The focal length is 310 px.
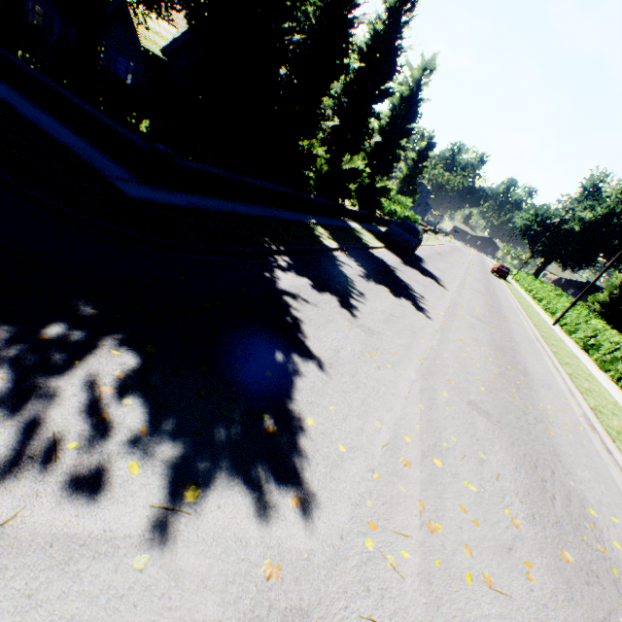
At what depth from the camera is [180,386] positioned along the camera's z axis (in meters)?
3.12

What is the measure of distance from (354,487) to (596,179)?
272ft

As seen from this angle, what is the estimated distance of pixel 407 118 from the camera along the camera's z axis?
2047cm

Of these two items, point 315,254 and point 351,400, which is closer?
point 351,400

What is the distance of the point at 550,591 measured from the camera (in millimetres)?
3055

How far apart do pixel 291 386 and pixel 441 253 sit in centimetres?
3299

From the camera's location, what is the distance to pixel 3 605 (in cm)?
153

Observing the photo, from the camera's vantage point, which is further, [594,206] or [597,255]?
[597,255]

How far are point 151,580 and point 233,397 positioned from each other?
1627mm

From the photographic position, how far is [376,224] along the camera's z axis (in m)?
25.4

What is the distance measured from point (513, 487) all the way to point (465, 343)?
16.9ft

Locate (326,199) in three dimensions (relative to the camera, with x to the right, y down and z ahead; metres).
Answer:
(0.80, -5.92, 16.53)

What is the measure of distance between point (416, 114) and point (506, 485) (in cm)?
2268

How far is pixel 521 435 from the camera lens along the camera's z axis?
18.5ft

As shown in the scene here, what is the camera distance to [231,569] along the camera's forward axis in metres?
2.06

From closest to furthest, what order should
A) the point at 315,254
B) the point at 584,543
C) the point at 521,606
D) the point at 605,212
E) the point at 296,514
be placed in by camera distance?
1. the point at 296,514
2. the point at 521,606
3. the point at 584,543
4. the point at 315,254
5. the point at 605,212

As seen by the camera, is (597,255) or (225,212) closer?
(225,212)

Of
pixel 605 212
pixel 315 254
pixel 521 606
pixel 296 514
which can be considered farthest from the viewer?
pixel 605 212

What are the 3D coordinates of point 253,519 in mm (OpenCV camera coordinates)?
(-442, 1595, 2379)

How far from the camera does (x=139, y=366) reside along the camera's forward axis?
3090mm

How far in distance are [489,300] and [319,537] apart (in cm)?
1949

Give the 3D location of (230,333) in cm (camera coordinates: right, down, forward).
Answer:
(-109, 31, 423)

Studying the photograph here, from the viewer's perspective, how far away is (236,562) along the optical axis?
211 cm
